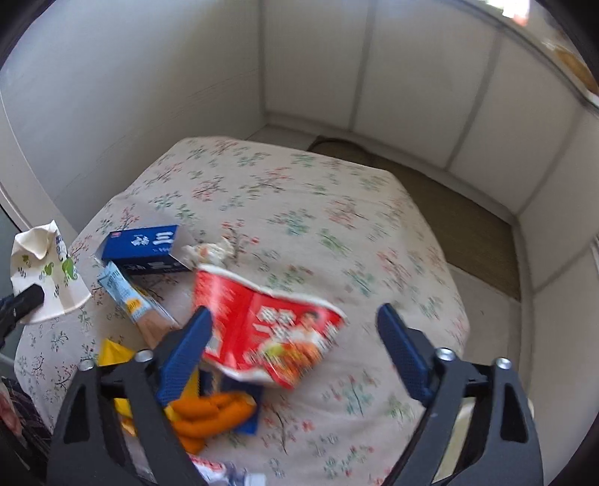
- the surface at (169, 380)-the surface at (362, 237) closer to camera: the surface at (169, 380)
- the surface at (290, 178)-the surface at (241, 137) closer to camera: the surface at (290, 178)
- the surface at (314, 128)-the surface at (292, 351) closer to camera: the surface at (292, 351)
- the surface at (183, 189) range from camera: 32.5 centimetres
